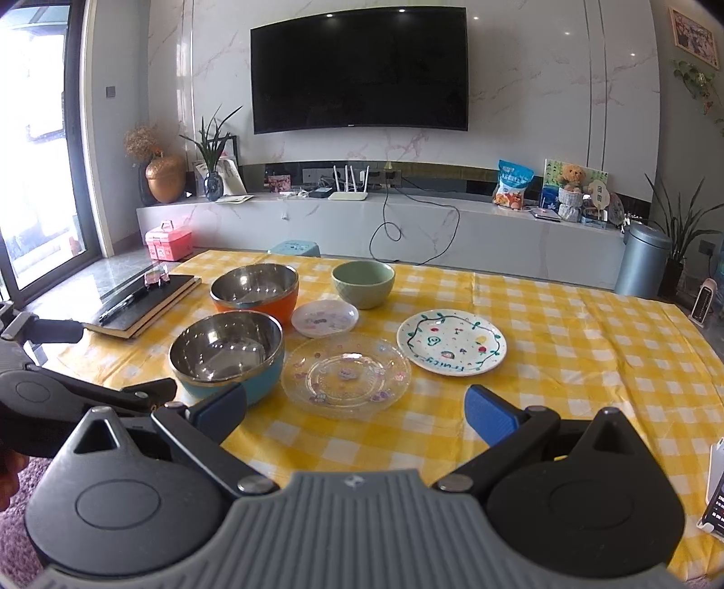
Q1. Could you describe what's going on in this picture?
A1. A gripper faces a table with a yellow checked cloth holding bowls and plates, in a living room with a marble wall and a low console behind.

Q2. Camera-to-blue steel-lined bowl at pixel (x=228, y=357) range?
A2. Around 35.1 centimeters

Q3. At what distance from the camera does the orange steel-lined bowl at pixel (x=255, y=287) appear?
A3. Around 48.3 centimeters

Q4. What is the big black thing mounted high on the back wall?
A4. A flat-screen television.

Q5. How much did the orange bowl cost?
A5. I can't tell the bowl's price from a photo.

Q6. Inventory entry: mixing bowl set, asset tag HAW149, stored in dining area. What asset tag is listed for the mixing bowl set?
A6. The asset tag listed is HAW149.

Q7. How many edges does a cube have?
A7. A cube has twelve edges.

Q8. How far is the small white plate at pixel (x=325, y=318) from me, looking through this camera?
A8. Around 49.0 centimeters

